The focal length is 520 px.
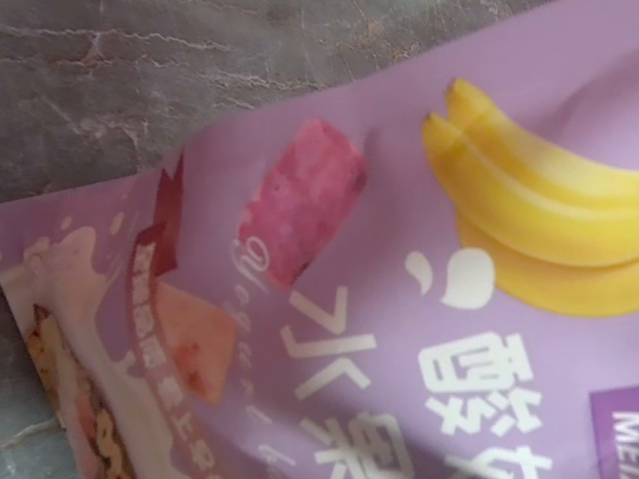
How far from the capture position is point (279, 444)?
0.334 feet

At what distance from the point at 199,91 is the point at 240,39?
0.036 metres

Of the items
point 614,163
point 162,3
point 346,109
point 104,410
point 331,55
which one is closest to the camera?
point 614,163

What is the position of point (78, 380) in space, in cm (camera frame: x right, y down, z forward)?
(-6.1, 3.5, 15.0)

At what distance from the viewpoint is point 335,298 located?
86mm

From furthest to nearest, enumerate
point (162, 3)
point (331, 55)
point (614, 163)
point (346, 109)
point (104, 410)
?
1. point (331, 55)
2. point (162, 3)
3. point (104, 410)
4. point (346, 109)
5. point (614, 163)

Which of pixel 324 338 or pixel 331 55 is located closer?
pixel 324 338

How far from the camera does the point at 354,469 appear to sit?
9.5cm

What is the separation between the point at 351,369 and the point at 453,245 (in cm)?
2.7

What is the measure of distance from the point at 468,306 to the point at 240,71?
20.5cm

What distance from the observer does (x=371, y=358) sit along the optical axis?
0.084 meters

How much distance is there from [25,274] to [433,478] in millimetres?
131

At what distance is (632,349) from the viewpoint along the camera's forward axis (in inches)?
2.53

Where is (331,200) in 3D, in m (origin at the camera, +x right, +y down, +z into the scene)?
(0.002, -0.006, 0.087)

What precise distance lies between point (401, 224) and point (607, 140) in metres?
0.031

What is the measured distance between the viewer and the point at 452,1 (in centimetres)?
41.0

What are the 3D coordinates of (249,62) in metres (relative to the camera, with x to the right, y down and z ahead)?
(-0.031, -0.078, 0.258)

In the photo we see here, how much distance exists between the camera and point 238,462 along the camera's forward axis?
4.28 inches

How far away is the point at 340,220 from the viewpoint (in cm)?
8.6

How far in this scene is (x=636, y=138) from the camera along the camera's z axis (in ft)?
0.188

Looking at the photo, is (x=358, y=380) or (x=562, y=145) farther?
(x=358, y=380)

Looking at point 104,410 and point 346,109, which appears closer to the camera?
point 346,109
